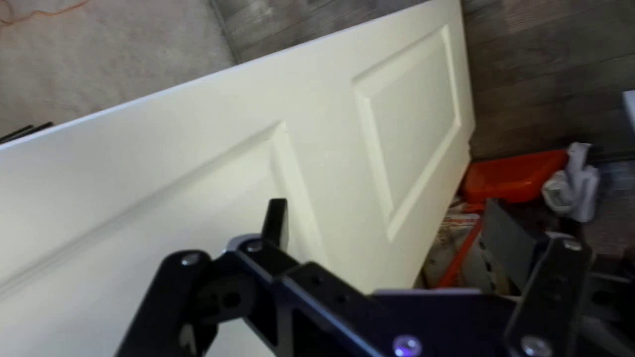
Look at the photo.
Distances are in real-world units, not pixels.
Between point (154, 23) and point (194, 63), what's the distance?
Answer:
0.295 m or so.
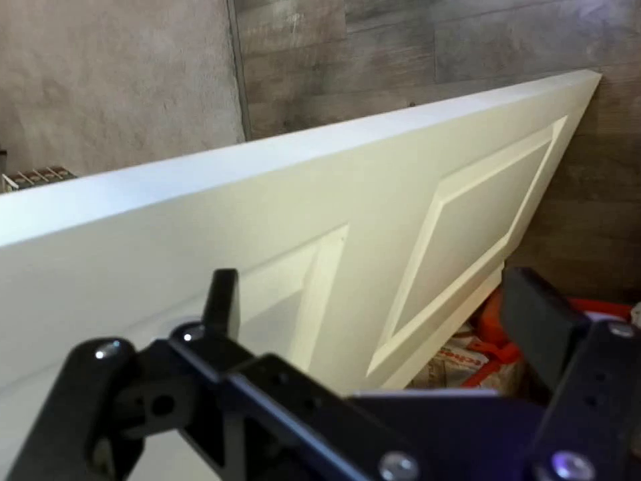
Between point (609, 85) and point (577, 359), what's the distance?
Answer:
1.275 m or so.
